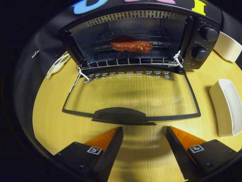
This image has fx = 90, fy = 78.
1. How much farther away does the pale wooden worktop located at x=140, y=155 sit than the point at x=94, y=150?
Approx. 50 mm
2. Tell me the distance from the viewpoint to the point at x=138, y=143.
Approx. 133 mm
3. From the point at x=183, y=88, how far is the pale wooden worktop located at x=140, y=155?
Approx. 186 mm
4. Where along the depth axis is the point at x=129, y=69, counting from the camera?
Approx. 233 mm
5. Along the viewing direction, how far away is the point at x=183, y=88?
Approx. 164 mm
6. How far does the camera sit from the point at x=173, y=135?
Approx. 94 mm
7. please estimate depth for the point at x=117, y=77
Approx. 226 mm
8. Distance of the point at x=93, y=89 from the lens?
Approx. 226 mm
